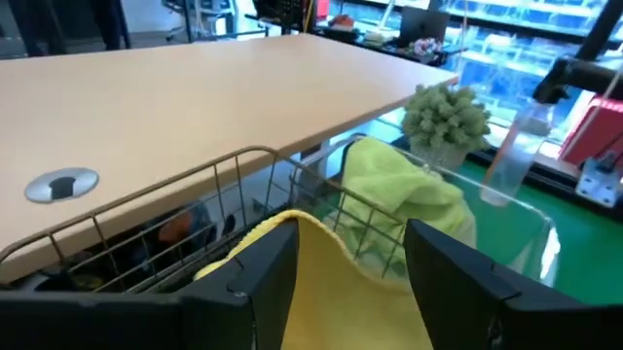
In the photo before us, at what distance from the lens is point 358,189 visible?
303mm

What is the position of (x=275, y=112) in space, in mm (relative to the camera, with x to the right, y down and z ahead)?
(-82, -141, 673)

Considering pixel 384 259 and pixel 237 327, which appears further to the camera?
pixel 384 259

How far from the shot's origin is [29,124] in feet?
1.710

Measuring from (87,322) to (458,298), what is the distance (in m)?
0.068

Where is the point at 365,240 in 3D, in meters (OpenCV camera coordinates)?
(0.048, 0.059, 0.296)

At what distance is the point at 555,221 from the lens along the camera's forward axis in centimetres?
47.4

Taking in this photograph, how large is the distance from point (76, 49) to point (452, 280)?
3.454 metres

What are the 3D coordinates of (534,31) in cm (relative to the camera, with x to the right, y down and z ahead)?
(192.8, -128.2, 272.3)

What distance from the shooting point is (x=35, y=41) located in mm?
2121

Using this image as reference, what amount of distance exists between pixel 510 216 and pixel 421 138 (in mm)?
200

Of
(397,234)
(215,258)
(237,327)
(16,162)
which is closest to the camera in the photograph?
(237,327)

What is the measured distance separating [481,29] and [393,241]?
3.391 metres

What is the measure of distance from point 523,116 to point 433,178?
0.732 feet

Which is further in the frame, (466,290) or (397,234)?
(397,234)

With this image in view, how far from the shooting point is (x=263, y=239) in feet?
0.280

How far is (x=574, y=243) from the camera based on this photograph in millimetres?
436

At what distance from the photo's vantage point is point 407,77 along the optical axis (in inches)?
39.52

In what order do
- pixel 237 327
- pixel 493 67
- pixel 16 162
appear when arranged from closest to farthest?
pixel 237 327 → pixel 16 162 → pixel 493 67

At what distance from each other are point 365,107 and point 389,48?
4.719ft

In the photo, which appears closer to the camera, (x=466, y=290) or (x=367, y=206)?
(x=466, y=290)

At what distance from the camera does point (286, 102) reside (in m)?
0.722

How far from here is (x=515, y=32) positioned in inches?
110.47
